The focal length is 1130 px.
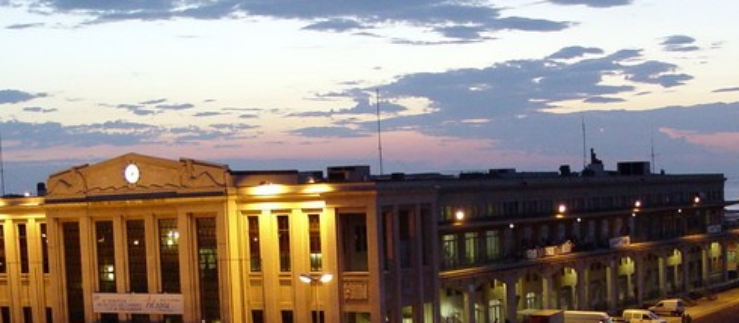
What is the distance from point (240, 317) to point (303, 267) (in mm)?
5331

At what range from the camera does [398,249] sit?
63205mm

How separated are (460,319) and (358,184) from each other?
15459 millimetres

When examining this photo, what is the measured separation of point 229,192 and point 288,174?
5253 mm

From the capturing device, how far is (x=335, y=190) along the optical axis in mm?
62216

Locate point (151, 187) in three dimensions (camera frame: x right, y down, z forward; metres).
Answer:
(-13.10, 1.60, 68.91)

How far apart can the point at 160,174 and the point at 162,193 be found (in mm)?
1649

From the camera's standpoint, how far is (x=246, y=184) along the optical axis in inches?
2598

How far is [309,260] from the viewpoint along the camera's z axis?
63.3 metres

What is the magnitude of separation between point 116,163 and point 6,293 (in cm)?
1377

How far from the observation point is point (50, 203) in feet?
238

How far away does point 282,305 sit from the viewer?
6417cm

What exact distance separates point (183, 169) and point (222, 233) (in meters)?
4.97

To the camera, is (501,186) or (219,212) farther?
(501,186)

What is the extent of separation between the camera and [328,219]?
62.5 m

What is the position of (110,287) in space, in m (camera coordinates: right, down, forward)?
(-15.91, 7.77, 70.60)

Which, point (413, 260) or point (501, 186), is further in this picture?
point (501, 186)

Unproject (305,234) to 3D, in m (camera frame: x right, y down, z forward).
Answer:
(-3.57, 4.10, 63.46)

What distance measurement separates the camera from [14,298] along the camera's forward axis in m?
75.9

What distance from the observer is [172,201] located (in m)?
67.1

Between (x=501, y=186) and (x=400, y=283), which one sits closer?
(x=400, y=283)
